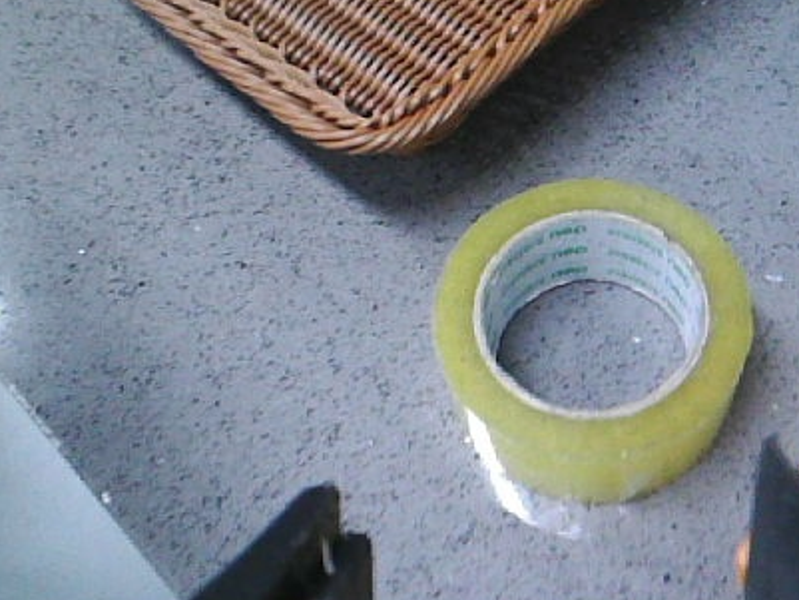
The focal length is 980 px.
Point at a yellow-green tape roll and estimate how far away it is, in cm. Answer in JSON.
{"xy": [600, 230], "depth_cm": 36.5}
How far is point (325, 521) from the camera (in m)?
0.101
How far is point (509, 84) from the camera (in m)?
0.451
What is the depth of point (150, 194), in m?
0.431
